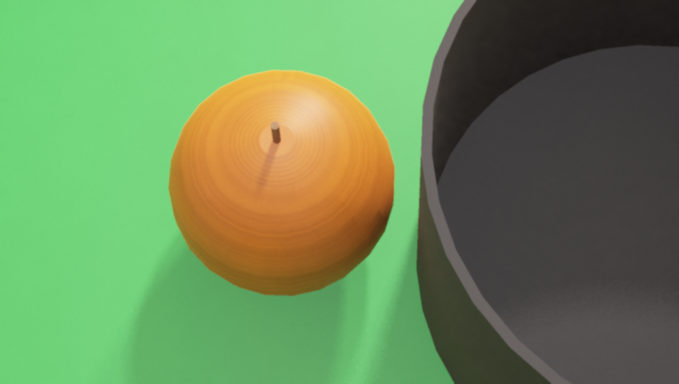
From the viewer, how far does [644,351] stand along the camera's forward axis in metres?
0.45

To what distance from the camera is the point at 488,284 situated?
0.46m

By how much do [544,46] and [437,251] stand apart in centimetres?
12.0

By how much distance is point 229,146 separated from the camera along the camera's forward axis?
1.345ft

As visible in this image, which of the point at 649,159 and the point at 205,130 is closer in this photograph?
the point at 205,130

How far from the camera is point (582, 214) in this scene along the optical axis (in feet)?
1.52

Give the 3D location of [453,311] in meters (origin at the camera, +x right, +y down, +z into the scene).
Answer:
(0.032, 0.034, 0.390)

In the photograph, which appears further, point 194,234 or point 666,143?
point 666,143

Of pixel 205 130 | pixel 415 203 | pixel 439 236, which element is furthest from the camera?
pixel 415 203

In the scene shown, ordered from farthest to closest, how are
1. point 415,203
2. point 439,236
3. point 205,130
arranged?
point 415,203
point 205,130
point 439,236

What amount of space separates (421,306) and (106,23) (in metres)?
0.15

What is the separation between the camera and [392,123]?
0.48 m

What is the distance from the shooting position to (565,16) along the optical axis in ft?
1.50

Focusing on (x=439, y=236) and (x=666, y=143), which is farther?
(x=666, y=143)

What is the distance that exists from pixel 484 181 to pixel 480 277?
0.03m

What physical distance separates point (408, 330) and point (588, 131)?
9.4 centimetres

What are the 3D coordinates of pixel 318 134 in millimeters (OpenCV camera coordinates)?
(-6, -17, 411)

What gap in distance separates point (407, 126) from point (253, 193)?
94 mm

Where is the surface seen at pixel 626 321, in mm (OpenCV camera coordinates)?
(93, 42, 450)

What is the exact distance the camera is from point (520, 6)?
43.0 cm

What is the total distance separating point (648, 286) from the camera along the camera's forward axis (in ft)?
1.49

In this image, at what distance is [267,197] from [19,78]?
0.13 metres

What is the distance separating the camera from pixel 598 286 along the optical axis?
17.92 inches
